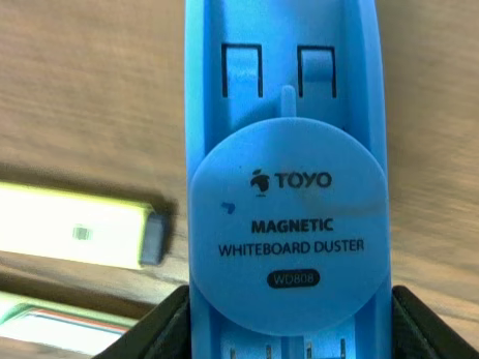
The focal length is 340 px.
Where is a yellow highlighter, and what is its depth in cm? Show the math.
Location: (22, 218)
Opposite edges: (53, 257), (63, 191)
Size in pixels = sqrt((63 - 53)^2 + (257 - 191)^2) = 67 px
Real size: about 2.7 cm
Depth = focal length * real size / size in pixels = 340 * 2.7 / 67 = 13.7 cm
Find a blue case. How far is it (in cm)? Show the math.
Location: (287, 144)
Opposite edges: (188, 188), (386, 184)
Size in pixels = sqrt((386 - 188)^2 + (188 - 184)^2) = 198 px
Real size: about 4.6 cm
Depth = focal length * real size / size in pixels = 340 * 4.6 / 198 = 7.9 cm
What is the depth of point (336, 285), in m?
0.08
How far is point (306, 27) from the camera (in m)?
0.09
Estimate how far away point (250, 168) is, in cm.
7.7
